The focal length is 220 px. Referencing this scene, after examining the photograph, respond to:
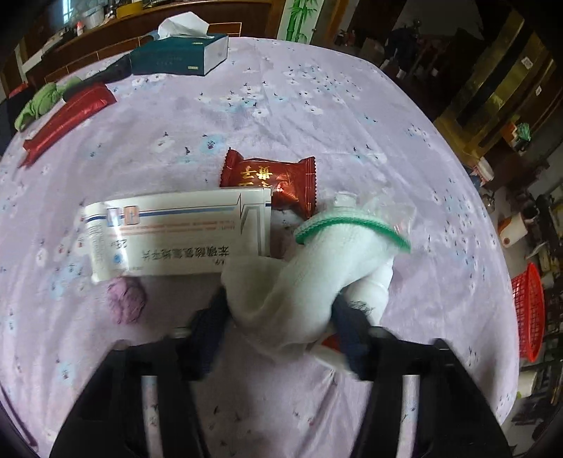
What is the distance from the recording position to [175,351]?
0.062 m

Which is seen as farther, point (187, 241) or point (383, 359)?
point (187, 241)

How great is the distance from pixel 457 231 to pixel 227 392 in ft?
0.948

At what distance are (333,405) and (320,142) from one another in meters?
0.235

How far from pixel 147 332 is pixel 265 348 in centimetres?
8.0

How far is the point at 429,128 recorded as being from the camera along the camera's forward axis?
0.304 metres

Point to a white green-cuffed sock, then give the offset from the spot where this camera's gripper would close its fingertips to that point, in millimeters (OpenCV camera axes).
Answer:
[317,275], offset (15, -18, -45)

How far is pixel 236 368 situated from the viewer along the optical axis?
11.4cm

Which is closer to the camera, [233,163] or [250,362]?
[250,362]

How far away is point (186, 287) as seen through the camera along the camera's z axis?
0.423 ft

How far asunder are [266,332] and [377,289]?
7.3 centimetres

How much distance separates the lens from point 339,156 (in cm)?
20.6

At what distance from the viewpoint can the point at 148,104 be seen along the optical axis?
19.5cm

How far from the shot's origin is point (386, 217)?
0.125 m

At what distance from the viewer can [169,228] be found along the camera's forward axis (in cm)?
11.8

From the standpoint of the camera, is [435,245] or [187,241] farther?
[435,245]

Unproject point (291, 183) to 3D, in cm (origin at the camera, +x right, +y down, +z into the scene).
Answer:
(0.7, -3.5, 14.7)

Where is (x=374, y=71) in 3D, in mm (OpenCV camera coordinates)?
(231, -398, 382)
